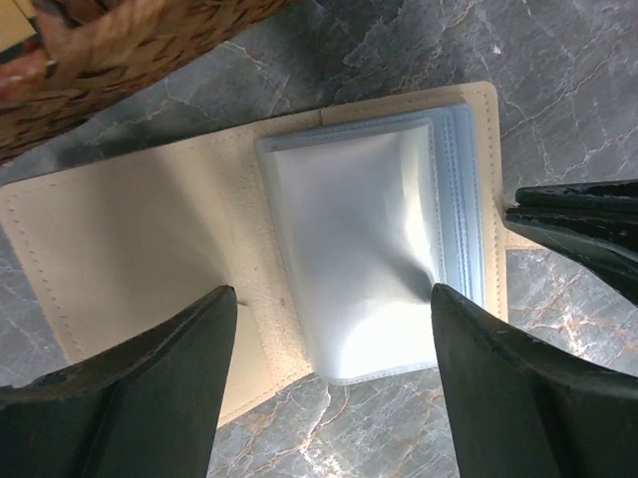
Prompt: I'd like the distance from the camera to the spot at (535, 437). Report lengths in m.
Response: 0.065 m

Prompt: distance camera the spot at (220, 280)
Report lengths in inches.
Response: 6.3 in

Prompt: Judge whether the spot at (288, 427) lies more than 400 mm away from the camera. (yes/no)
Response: No

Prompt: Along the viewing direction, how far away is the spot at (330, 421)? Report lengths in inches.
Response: 7.7 in

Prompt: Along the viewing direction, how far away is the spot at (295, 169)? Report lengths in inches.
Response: 5.5 in

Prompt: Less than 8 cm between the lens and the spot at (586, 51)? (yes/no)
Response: No

